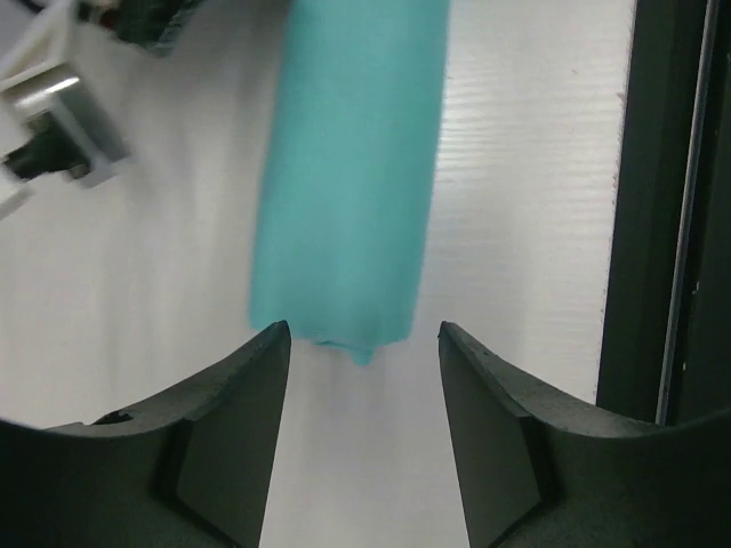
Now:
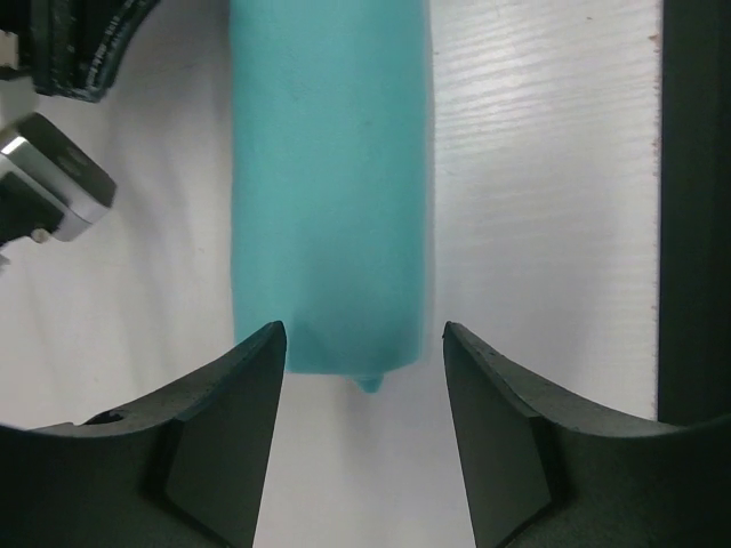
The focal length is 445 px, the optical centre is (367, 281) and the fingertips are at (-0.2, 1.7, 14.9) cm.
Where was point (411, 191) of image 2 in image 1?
[422, 190]
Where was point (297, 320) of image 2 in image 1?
[309, 292]
